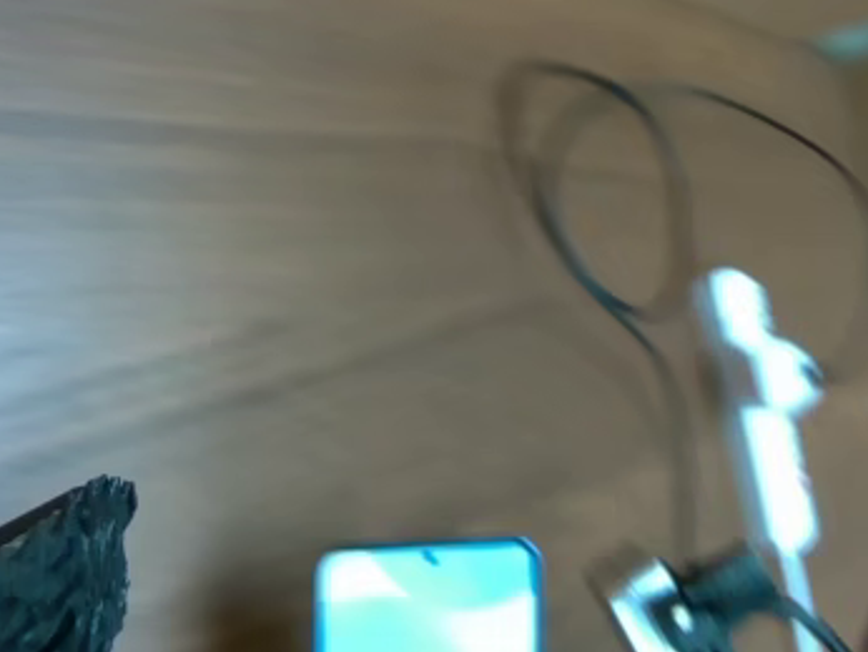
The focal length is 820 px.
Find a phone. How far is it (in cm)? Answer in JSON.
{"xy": [427, 608], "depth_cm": 27.3}
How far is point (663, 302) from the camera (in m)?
0.60
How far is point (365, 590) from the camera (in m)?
0.27
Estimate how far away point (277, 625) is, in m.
0.34
